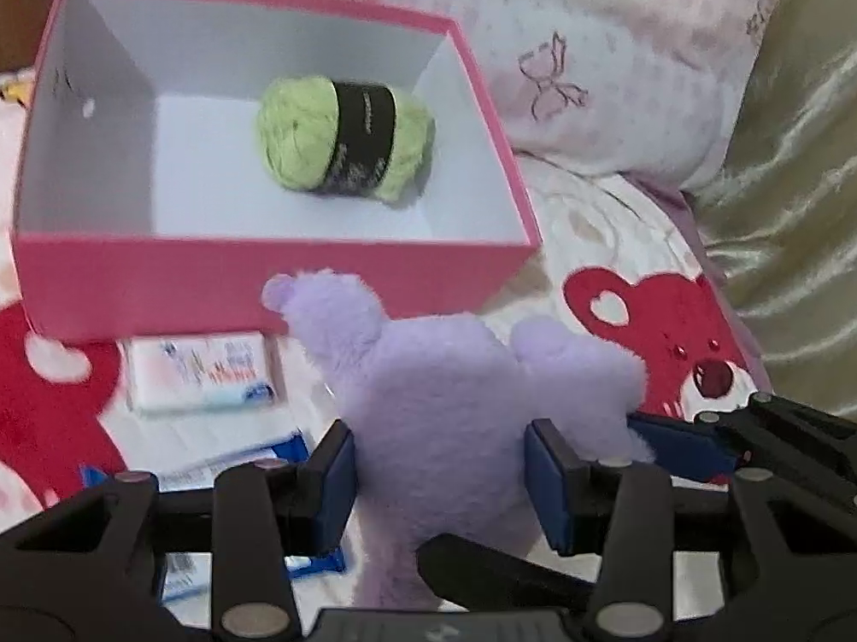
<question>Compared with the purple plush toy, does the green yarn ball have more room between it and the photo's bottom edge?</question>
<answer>yes</answer>
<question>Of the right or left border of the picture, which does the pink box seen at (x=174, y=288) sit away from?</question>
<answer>right</answer>
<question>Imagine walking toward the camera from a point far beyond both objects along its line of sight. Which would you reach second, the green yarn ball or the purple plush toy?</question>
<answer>the purple plush toy</answer>
